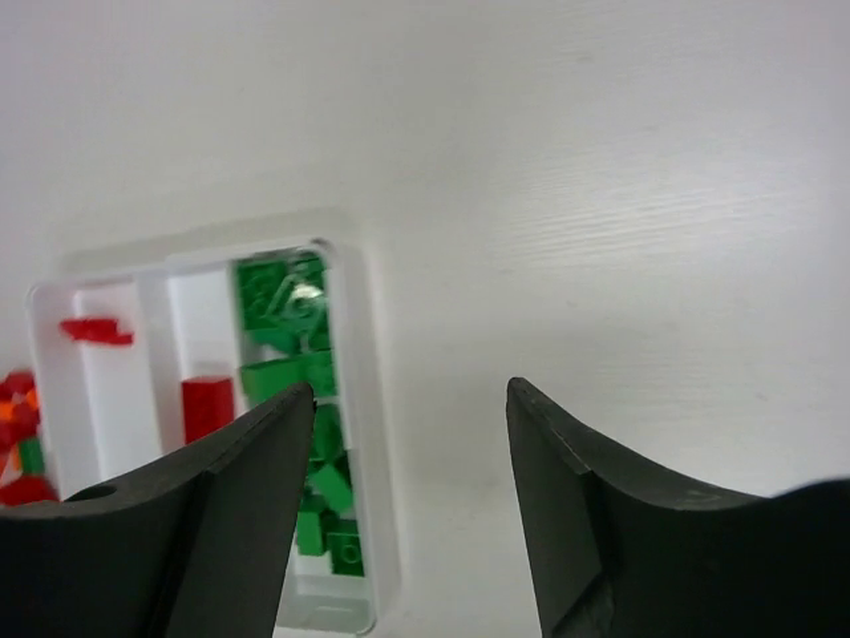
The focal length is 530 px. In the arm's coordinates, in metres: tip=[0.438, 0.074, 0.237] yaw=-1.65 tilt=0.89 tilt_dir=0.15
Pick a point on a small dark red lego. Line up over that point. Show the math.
Small dark red lego: pixel (207, 395)
Where the gripper would land: (507, 344)
Offset right in the picture ≈ -0.217 m
Offset up in the picture ≈ -0.037 m
Picture right, in the arm's axes = (cos(yaw), sin(yaw)) = (cos(-1.65), sin(-1.65)) = (-0.079, -0.997)
Picture up, in the arm's axes = (-sin(yaw), cos(yaw)) = (0.997, -0.079)
Move = offset right × picture right + offset up × picture up = -0.217 × (-0.079, -0.997) + (-0.037) × (0.997, -0.079) = (-0.020, 0.219) m
Goal = tip + move = (0.438, 0.074) + (-0.020, 0.219) = (0.418, 0.293) m
Distance to move = √((-0.020)² + 0.219²) = 0.220 m
Lined up before moving (within 0.02 m)? 0.220 ≥ 0.02, so no
